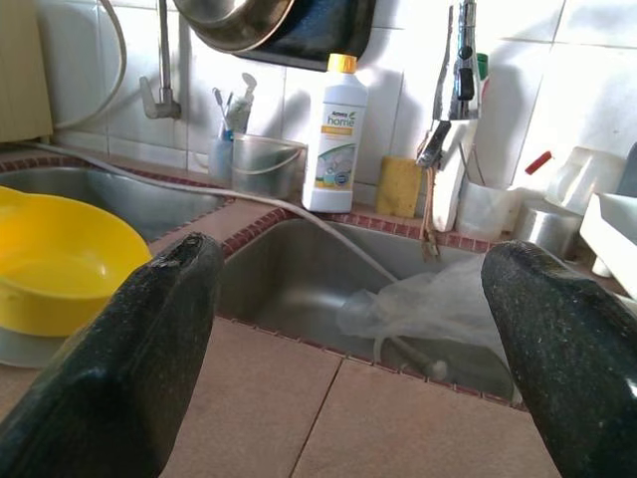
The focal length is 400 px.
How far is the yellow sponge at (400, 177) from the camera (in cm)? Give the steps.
Actual size: about 8.9 cm
Edges: (394, 215), (404, 157)
Apparent size = sqrt((404 - 394)^2 + (215 - 157)^2) = 59 px
Depth = focal length * actual size / apparent size = 400 * 8.9 / 59 = 60.3 cm
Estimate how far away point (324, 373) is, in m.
0.277
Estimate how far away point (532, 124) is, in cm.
56.6
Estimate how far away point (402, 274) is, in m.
0.601
